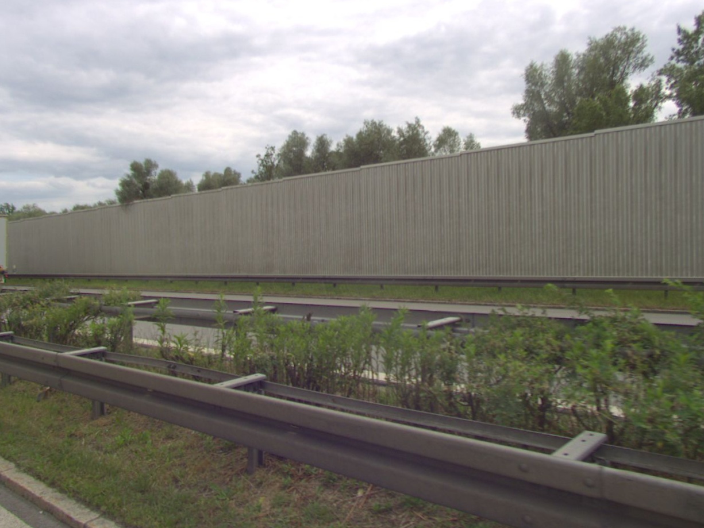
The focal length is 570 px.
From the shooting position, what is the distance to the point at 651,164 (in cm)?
1524

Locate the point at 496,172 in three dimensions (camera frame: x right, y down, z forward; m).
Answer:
(4.37, -2.72, 17.78)

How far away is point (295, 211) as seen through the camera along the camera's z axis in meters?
23.0

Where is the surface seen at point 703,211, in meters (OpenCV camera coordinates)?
(8.56, -1.26, 14.64)

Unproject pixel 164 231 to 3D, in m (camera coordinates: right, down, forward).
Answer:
(-9.68, -1.62, 28.88)

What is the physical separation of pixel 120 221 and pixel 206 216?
7.84 metres

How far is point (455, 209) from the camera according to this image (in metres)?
18.7

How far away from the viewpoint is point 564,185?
16.6 meters

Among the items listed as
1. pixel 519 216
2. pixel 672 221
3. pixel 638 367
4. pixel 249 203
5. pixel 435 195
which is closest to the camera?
pixel 638 367

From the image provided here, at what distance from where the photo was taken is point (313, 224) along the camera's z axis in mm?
22460

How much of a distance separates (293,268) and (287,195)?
9.59 ft

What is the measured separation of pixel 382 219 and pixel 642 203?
8171mm

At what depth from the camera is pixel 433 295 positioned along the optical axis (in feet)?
56.2

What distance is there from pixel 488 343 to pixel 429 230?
1615 cm

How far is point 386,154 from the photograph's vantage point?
55936mm

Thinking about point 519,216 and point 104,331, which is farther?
point 519,216

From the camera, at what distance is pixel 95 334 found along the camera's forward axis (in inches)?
373

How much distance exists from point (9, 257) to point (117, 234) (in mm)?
5769

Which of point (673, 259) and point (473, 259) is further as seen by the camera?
point (473, 259)

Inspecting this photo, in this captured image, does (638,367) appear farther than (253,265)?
No

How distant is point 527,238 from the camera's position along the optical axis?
17.3m

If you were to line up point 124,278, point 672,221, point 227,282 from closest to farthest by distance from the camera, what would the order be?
point 672,221 → point 227,282 → point 124,278

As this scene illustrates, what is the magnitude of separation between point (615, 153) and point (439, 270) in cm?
614
